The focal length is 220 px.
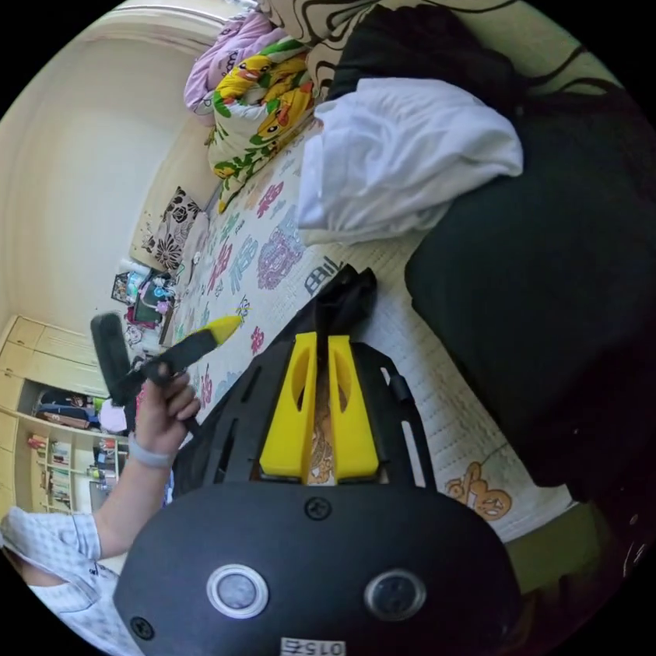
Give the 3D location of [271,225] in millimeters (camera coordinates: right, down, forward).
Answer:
(-109, -202, 395)

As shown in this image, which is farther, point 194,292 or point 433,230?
point 194,292

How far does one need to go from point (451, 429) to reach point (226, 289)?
0.501 metres

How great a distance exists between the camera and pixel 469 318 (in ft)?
0.231

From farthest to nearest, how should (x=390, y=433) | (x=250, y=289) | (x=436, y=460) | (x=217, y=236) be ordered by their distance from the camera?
(x=217, y=236), (x=250, y=289), (x=436, y=460), (x=390, y=433)

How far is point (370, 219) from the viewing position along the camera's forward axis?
13.6 cm

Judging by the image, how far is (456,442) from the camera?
11.4 cm

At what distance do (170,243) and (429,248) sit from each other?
1690 millimetres

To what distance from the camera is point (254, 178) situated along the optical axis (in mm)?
683

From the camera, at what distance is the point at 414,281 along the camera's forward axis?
0.122m

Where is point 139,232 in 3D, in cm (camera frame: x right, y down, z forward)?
(-150.4, -79.2, 127.0)

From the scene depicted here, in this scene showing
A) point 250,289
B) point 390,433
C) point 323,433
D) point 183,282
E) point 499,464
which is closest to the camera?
point 390,433

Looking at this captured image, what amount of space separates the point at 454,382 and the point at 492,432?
0.041 m

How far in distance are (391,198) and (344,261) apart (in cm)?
11.4

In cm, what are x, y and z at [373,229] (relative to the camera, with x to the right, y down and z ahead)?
(3.2, -6.9, 14.5)

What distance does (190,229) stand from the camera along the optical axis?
4.010ft

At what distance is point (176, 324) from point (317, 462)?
129.0 cm

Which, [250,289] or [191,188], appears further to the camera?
[191,188]

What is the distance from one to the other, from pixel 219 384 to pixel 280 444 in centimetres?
37.7

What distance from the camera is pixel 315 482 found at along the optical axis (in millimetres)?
175

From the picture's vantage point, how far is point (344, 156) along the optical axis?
0.114 meters

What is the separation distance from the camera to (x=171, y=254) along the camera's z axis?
49.60 inches

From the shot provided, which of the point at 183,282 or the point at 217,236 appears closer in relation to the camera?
the point at 217,236
